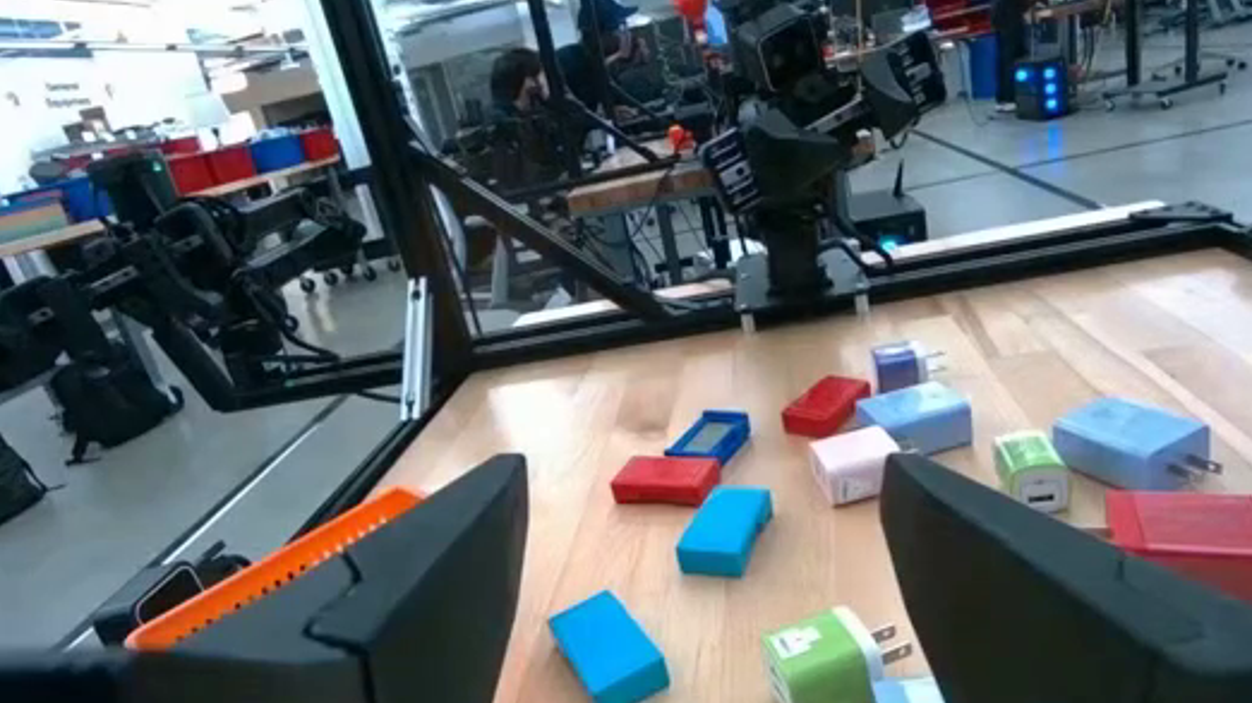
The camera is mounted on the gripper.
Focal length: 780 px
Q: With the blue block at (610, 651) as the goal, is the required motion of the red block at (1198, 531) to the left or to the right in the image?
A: Left
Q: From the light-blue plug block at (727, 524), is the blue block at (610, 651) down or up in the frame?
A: Down
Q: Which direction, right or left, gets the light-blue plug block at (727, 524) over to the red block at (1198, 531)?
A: Right
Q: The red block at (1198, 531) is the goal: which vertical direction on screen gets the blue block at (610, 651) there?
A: Up
